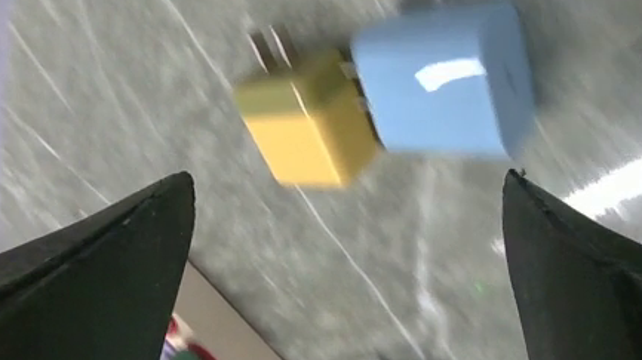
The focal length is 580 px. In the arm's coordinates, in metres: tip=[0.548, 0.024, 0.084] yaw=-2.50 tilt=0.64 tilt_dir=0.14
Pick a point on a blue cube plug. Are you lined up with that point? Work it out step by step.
Blue cube plug: at (451, 79)
Where the gripper would land if it went straight down: (412, 126)
Offset right in the image ~ 0.011 m
Offset up in the image ~ 0.020 m
Image right, in the arm's axes = (cos(yaw), sin(yaw)) = (cos(-2.50), sin(-2.50)) = (-0.801, -0.598)
Image up, in the arm's axes = (-sin(yaw), cos(yaw)) = (0.598, -0.801)
Move = offset right * image right + offset up * image up = 0.011 * (-0.801, -0.598) + 0.020 * (0.598, -0.801) = (0.003, -0.023) m
New position = tip + move = (0.548, 0.024) + (0.003, -0.023) = (0.551, 0.001) m
Length of the move = sqrt(0.003**2 + (-0.023)**2) = 0.023 m
Lined up (within 0.02 m)? 0.023 >= 0.02, so no
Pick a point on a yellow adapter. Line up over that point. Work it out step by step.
Yellow adapter: at (303, 128)
Where the gripper would land if it went straight down: (412, 126)
Offset right in the image ~ -0.043 m
Offset up in the image ~ -0.016 m
Image right, in the arm's axes = (cos(yaw), sin(yaw)) = (cos(-2.50), sin(-2.50)) = (-0.801, -0.598)
Image up, in the arm's axes = (-sin(yaw), cos(yaw)) = (0.598, -0.801)
Move = offset right * image right + offset up * image up = -0.043 * (-0.801, -0.598) + (-0.016) * (0.598, -0.801) = (0.025, 0.039) m
New position = tip + move = (0.548, 0.024) + (0.025, 0.039) = (0.573, 0.063) m
Length of the move = sqrt(0.025**2 + 0.039**2) = 0.046 m
Lined up already (within 0.02 m)? 0.046 >= 0.02, so no
